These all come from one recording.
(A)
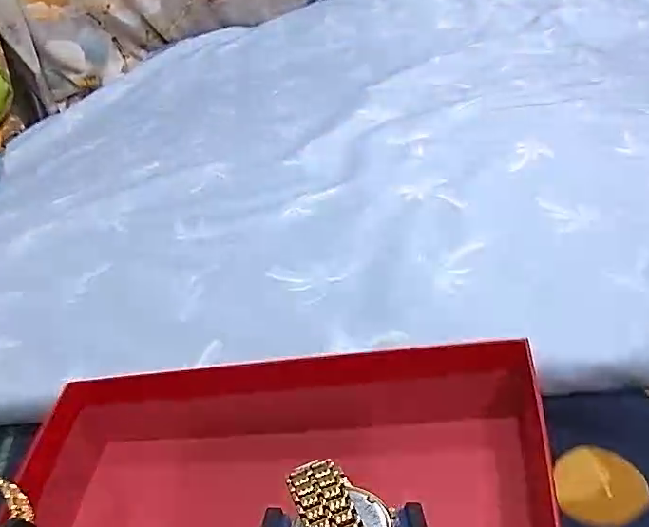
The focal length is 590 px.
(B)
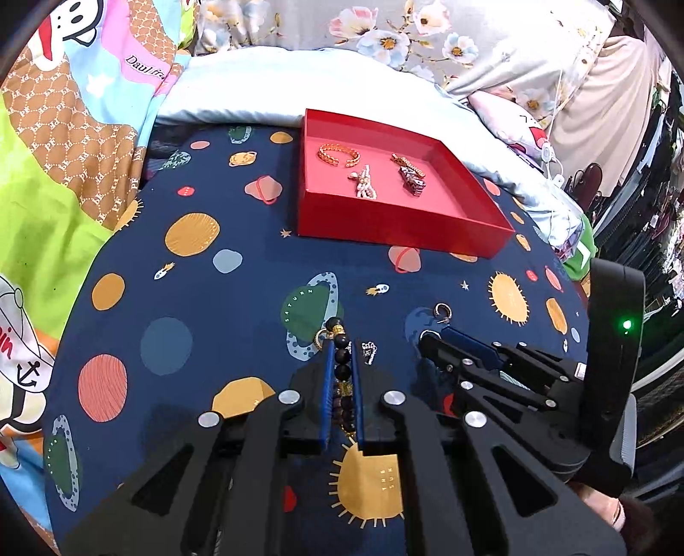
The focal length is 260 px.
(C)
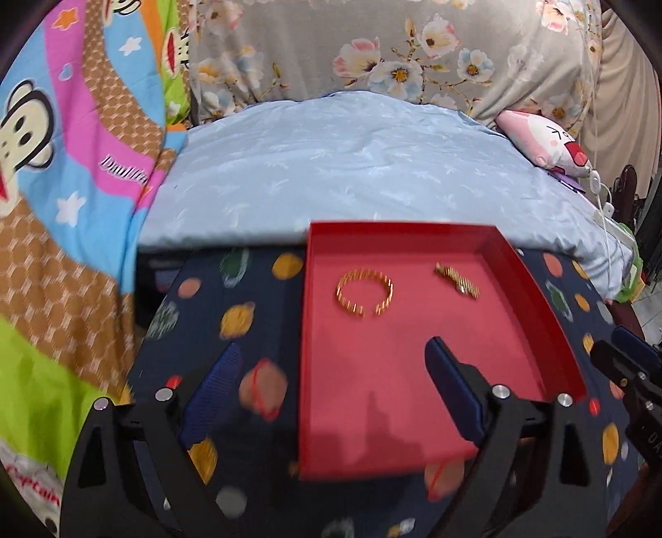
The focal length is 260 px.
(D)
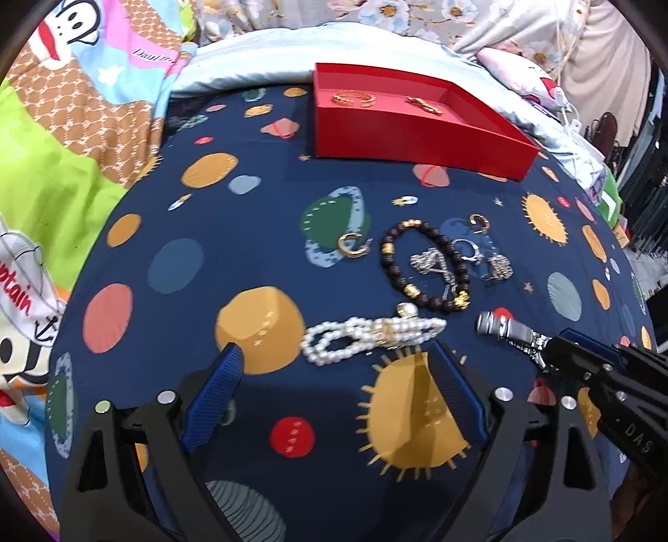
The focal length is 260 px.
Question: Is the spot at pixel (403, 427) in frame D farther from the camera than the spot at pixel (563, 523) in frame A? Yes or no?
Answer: No

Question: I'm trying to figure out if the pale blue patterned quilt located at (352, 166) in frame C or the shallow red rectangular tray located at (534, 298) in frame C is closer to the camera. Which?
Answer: The shallow red rectangular tray

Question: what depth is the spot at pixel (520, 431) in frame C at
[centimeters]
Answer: 4.6 centimetres

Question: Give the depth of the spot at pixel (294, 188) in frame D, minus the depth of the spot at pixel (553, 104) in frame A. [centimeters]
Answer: -32.0 centimetres

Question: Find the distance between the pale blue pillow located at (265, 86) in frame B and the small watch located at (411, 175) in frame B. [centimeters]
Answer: 35.6 centimetres

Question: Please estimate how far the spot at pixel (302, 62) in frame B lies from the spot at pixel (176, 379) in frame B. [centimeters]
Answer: 99.0 centimetres

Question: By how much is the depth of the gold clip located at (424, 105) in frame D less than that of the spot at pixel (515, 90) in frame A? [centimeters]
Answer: 23.1 centimetres

